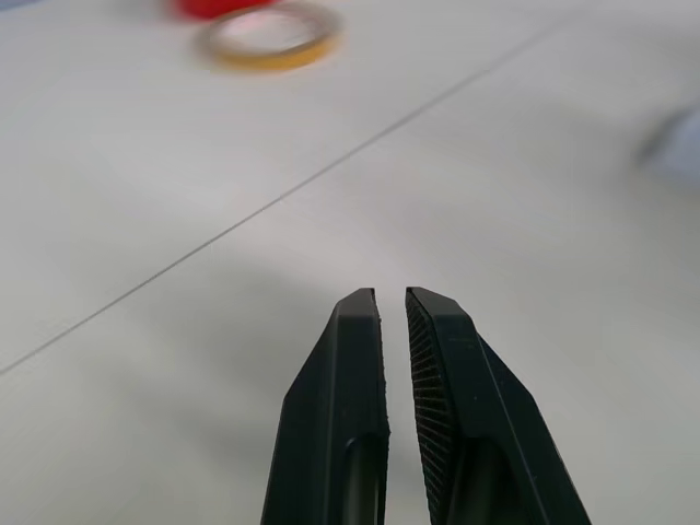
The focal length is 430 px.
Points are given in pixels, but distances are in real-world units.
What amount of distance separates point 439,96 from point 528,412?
0.902 feet

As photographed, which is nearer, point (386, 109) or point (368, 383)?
point (368, 383)

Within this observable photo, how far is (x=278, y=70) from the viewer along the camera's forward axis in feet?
1.066

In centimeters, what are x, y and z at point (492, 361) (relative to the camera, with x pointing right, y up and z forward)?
(2.3, -1.6, 6.9)

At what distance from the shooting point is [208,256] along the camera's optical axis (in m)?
0.211

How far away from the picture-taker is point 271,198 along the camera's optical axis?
23.6 centimetres

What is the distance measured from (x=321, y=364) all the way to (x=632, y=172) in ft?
0.814

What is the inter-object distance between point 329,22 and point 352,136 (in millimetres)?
168

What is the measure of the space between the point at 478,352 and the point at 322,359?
25 millimetres

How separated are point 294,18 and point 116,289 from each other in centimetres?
29.5

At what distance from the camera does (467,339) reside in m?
0.071

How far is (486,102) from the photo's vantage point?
291mm

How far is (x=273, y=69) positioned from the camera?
0.326 meters

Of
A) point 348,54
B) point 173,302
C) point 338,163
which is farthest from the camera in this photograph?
point 348,54

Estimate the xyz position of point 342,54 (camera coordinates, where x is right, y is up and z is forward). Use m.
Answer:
(-0.006, 0.166, 0.337)

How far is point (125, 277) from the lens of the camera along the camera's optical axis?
8.05 inches

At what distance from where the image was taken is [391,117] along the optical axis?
0.927 ft

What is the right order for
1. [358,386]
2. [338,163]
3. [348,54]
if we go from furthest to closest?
[348,54]
[338,163]
[358,386]

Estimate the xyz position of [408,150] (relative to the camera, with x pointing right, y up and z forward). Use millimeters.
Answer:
(35, 69, 261)

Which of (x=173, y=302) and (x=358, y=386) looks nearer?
(x=358, y=386)

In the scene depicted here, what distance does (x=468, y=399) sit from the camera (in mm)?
62
